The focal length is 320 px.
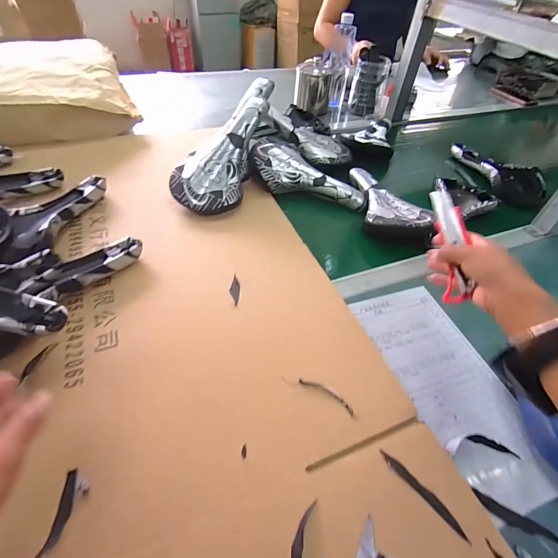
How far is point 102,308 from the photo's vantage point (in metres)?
0.447

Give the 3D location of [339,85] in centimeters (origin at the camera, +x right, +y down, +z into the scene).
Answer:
(18.9, -60.4, 100.3)

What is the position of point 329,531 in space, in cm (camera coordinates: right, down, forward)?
(4.7, 23.5, 29.9)

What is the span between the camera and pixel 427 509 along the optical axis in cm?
31.4

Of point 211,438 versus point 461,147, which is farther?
point 461,147

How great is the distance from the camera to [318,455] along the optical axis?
34.3cm

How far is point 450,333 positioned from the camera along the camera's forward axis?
0.480m

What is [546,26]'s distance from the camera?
56.7 cm

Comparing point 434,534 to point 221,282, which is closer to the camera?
point 434,534

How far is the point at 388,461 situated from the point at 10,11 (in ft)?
7.970

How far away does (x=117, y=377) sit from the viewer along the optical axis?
378 mm

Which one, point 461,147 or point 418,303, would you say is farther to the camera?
point 461,147

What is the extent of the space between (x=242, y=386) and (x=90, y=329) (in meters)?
0.216

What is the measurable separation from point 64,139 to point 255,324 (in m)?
0.655

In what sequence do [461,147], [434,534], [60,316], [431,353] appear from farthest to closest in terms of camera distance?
[461,147]
[431,353]
[60,316]
[434,534]

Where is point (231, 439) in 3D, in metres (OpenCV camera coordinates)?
(-0.051, 0.173, 0.346)

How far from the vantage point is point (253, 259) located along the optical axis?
525mm

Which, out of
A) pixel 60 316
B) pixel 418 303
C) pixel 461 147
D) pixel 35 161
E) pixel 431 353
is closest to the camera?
pixel 60 316

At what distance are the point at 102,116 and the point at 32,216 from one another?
34.1 centimetres

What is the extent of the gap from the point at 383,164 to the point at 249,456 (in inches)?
29.07

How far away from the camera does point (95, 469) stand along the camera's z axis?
31.5 centimetres

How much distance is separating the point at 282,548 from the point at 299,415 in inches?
4.67

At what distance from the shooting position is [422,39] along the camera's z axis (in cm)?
81.8
